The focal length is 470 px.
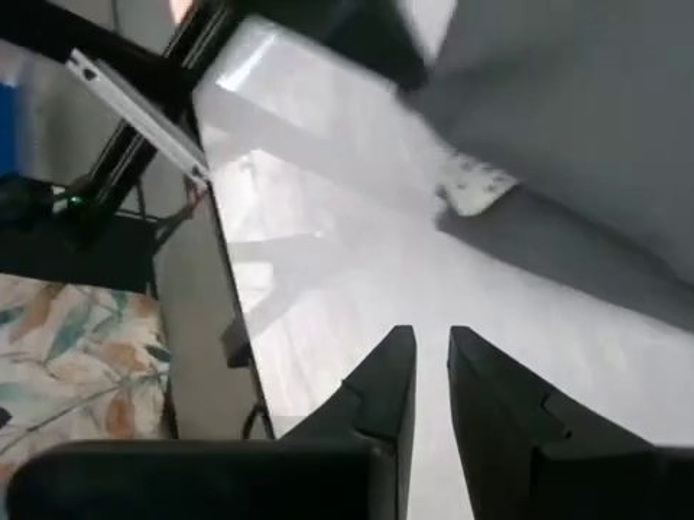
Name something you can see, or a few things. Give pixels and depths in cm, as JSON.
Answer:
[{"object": "small white tag", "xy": [472, 184], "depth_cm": 24.6}]

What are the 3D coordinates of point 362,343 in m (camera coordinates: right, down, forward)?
(0.010, 0.051, 0.284)

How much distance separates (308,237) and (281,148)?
8.6 centimetres

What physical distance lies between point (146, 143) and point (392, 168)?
0.337 m

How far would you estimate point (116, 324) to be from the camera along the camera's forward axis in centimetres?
210.0

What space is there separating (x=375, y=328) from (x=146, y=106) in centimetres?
32.2

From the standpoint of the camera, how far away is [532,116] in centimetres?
22.8

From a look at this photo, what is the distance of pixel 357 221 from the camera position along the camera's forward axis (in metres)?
0.304

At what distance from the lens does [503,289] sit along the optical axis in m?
0.228

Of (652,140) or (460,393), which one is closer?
(460,393)

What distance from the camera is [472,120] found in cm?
25.1

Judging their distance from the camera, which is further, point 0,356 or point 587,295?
point 0,356

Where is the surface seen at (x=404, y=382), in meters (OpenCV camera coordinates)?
(0.009, 0.020, 0.074)

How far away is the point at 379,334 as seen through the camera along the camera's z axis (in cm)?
27.6

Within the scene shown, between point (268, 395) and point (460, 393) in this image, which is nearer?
point (460, 393)

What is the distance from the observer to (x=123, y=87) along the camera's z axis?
1.451 feet

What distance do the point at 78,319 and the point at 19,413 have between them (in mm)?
393

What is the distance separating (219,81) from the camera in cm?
46.0
